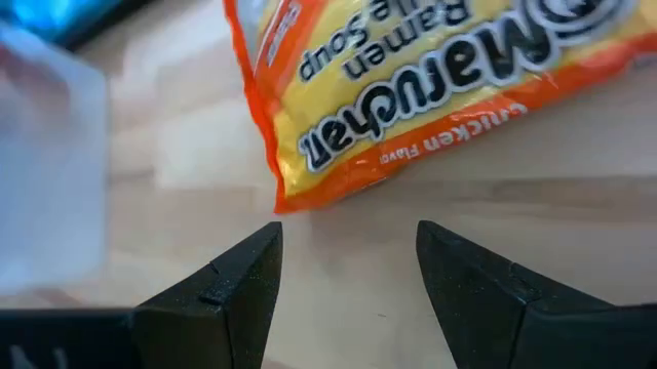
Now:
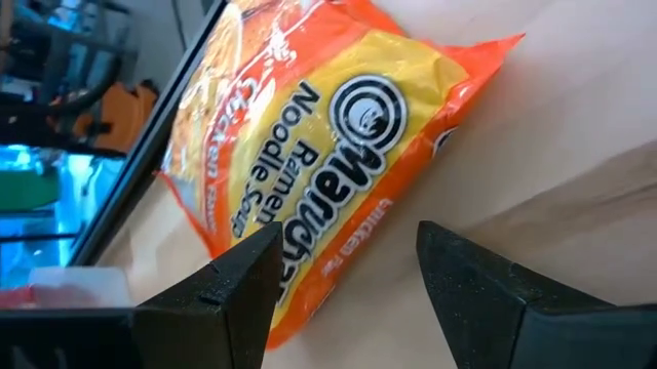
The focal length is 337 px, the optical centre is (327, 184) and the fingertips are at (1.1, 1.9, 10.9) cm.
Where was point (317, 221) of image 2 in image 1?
[417, 98]
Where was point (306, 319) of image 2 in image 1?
[329, 200]
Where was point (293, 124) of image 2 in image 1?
out of view
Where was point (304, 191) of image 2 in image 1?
[423, 55]
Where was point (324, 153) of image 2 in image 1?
[478, 19]
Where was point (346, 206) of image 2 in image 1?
[464, 94]
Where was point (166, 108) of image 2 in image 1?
out of view
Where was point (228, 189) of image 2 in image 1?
[321, 14]
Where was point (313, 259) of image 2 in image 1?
[379, 140]
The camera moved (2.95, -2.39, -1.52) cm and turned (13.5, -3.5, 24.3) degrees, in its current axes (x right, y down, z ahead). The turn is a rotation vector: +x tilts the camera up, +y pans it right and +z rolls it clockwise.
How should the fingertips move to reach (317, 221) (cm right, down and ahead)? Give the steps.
In image 1: (417, 98)
Lens distortion: small
Without the rotation = (417, 98) rotated by (-13.5, 3.5, -24.3) degrees = (408, 144)
Shift in x = 408 - 317 = 91 px
Pixels from centre = 408 - 327 = 81 px
Depth = (focal length * move right - pixels from centre * move ahead) / shift = (337 * 2.95 - 81 * (-1.52)) / 91 = (994.15 - (-123.12)) / 91 = 1117.27 / 91 = 12.3 cm
Right of the camera = (x - centre x) * depth / focal length = (317 - 327) * 12.3 / 337 = -0.4 cm
Down from the camera = (y - centre y) * depth / focal length = (221 - 184) * 12.3 / 337 = 1.4 cm
Offset = (right, down, depth) - fingertips = (-0.4, 1.4, 12.3) - (1.1, 1.9, 10.9) = (-1.5, -0.5, 1.4) cm
Between the fingers? maybe
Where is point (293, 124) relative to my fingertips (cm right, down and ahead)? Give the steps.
In image 1: out of view, so can't triangulate
Depth by eye: about 11.2 cm
Right of the camera = (x - centre x) * depth / focal length = (293 - 327) * 11.2 / 337 = -1.1 cm
Down from the camera = (y - centre y) * depth / focal length = (124 - 184) * 11.2 / 337 = -2.0 cm
Offset = (right, down, depth) - fingertips = (-1.1, -2.0, 11.2) - (1.1, 1.9, 10.9) = (-2.2, -3.9, 0.3) cm
Between the fingers? no
